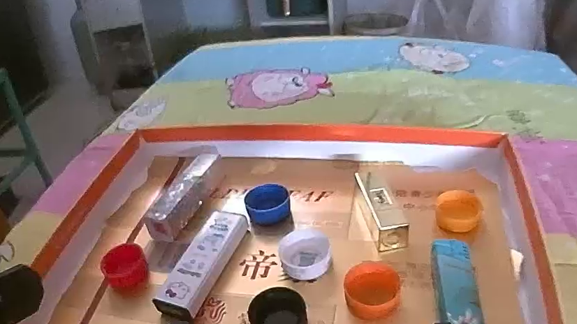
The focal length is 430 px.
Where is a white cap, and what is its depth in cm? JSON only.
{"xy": [304, 253], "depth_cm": 24.8}
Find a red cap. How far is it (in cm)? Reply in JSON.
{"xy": [124, 267], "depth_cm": 25.7}
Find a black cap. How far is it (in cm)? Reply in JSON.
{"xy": [278, 315], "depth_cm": 22.6}
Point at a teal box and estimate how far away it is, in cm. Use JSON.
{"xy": [459, 295], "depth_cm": 21.2}
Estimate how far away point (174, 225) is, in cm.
27.5
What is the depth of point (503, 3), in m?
1.16
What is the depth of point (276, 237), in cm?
27.2
